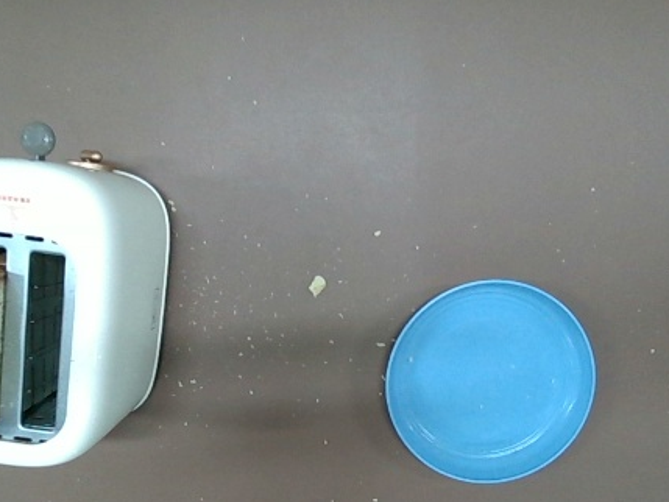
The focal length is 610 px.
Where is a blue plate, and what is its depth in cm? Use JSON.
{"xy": [490, 388], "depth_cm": 58.6}
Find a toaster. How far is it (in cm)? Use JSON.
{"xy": [77, 228], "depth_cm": 41.2}
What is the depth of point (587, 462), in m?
0.602
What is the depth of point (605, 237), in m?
0.570
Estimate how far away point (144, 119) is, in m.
0.556
